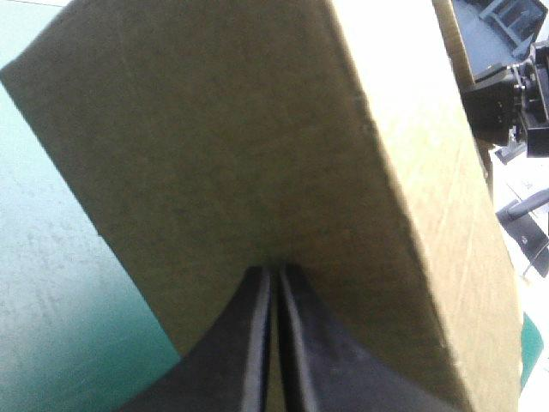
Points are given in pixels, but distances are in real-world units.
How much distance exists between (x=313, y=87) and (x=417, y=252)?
0.048 meters

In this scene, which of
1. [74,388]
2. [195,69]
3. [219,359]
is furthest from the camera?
[74,388]

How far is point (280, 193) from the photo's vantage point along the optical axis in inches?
4.37

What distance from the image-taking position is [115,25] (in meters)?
0.106

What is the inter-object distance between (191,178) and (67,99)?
0.044 meters

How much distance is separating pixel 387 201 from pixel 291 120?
3.0cm

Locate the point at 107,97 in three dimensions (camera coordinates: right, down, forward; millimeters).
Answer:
(-46, -24, 119)

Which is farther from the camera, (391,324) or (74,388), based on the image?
(74,388)

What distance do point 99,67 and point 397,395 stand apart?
0.339ft

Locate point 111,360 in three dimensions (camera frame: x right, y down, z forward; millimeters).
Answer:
(-134, 148, 360)

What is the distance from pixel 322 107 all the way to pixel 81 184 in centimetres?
9.1

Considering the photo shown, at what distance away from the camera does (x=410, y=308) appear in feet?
0.364

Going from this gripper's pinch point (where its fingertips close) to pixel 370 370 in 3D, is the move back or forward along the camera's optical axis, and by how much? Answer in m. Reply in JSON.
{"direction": "back", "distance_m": 0.051}

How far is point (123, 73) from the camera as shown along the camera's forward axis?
113mm

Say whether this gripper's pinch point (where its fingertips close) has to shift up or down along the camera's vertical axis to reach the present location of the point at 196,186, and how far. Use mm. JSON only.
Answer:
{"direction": "up", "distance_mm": 31}

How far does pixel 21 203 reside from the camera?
39.9 centimetres

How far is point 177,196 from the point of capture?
5.04 inches

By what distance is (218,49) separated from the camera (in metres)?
0.099

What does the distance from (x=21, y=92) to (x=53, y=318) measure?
28.5cm

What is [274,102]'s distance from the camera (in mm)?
99

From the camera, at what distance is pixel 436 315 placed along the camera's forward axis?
0.364 feet

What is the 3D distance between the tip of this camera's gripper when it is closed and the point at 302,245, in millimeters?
17

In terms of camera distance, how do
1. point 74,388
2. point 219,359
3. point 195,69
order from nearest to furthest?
point 219,359, point 195,69, point 74,388

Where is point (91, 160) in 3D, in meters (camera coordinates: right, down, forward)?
(-0.057, -0.008, 0.135)

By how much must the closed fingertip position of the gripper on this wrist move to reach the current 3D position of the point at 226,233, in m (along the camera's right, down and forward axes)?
(-0.015, -0.017, 0.007)

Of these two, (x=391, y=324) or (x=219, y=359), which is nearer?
(x=219, y=359)
